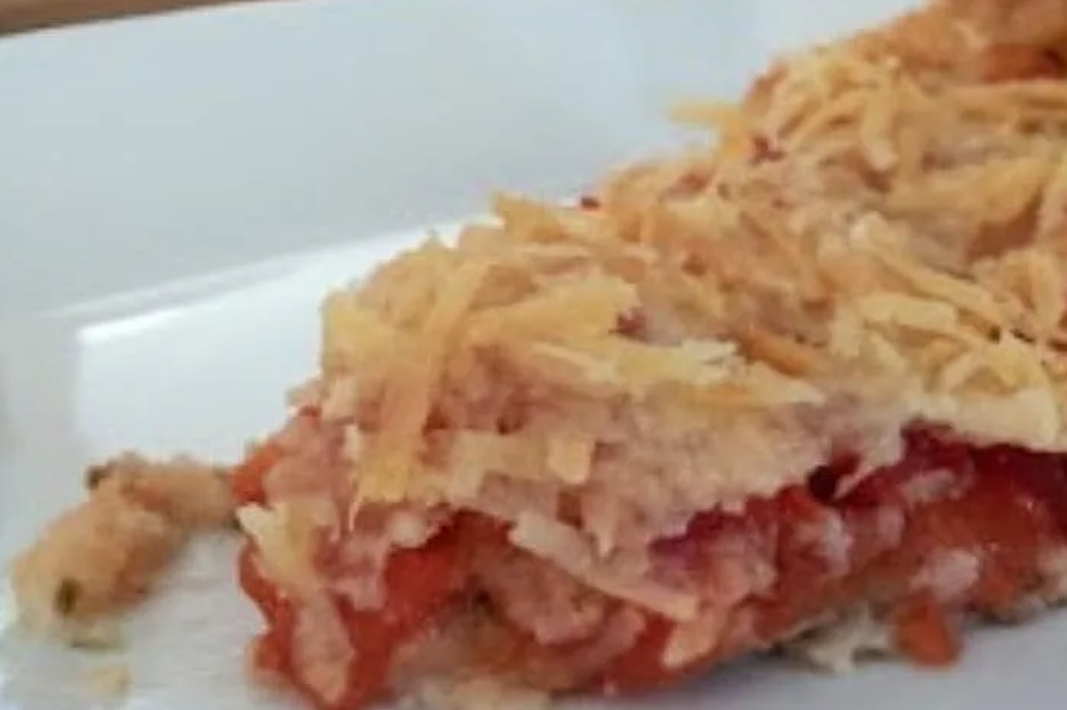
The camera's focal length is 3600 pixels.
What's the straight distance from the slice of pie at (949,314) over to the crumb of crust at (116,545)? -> 6.0 cm
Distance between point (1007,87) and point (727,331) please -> 5.3 cm
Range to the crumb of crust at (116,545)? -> 25.0 cm
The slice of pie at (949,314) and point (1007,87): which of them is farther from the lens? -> point (1007,87)
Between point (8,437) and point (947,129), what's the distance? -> 7.6 cm
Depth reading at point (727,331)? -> 24.9 cm
